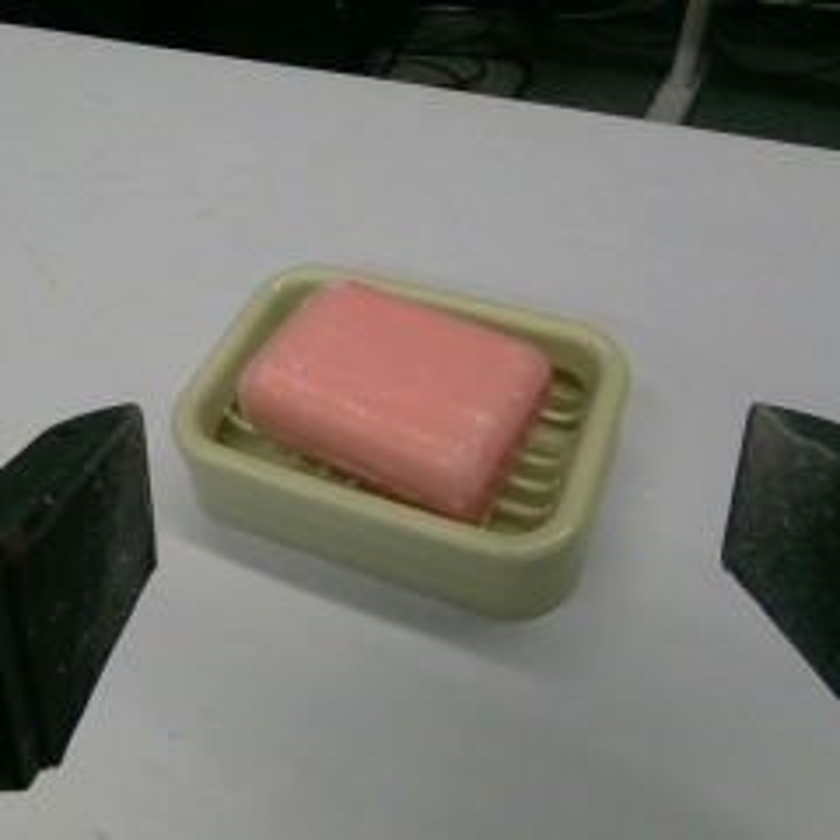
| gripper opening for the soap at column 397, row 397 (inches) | 3.0 |
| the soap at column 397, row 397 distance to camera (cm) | 20.3 |
